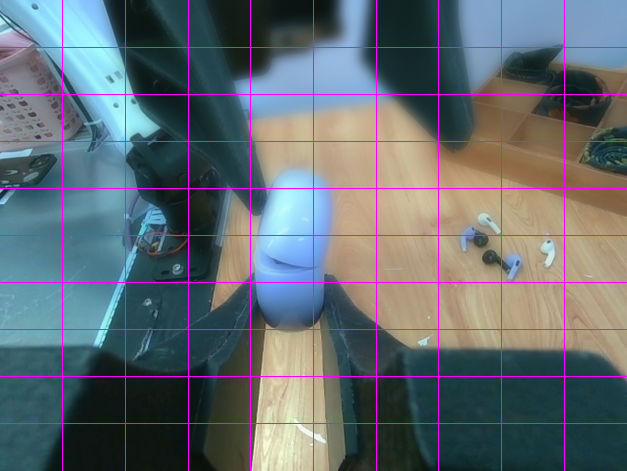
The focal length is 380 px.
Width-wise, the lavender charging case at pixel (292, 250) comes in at 20 millimeters.
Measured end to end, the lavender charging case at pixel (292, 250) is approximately 48 millimeters.
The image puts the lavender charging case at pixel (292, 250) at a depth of 102 millimeters.
